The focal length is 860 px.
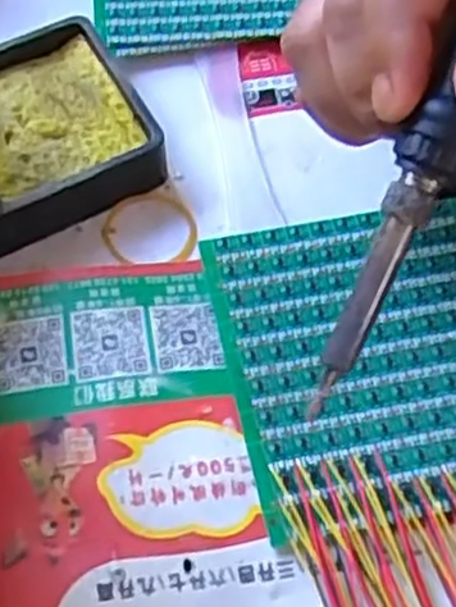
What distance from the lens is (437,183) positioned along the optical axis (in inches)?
8.58

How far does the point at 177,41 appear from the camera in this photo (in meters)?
0.338

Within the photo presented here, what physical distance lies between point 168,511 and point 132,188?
0.113m

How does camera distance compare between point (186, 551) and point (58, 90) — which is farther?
point (58, 90)

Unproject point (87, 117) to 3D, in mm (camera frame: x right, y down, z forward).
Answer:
(-51, -68, 307)

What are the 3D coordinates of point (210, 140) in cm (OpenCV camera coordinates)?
(-0.7, -6.3, 32.8)

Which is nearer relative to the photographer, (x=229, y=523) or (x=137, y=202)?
(x=229, y=523)

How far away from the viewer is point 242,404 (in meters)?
0.275

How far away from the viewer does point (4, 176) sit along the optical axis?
296 millimetres

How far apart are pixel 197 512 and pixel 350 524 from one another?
4.4 cm

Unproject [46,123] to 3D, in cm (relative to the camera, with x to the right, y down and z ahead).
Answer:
(-6.5, -6.5, 30.2)

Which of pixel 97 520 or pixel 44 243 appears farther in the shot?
pixel 44 243

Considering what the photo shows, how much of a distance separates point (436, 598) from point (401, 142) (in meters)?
0.131

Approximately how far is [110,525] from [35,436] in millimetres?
37

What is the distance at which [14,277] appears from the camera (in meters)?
0.288

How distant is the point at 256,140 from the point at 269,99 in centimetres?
2.1

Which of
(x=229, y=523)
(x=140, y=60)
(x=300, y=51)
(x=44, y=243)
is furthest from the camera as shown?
(x=140, y=60)

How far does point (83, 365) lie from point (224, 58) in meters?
0.142

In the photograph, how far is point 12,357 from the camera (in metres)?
0.278

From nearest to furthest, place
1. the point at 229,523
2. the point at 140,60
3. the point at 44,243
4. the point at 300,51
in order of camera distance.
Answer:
the point at 300,51, the point at 229,523, the point at 44,243, the point at 140,60

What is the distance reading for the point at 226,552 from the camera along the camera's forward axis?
0.259 metres

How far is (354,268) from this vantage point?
0.297m

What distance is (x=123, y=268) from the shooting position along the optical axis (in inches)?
11.54
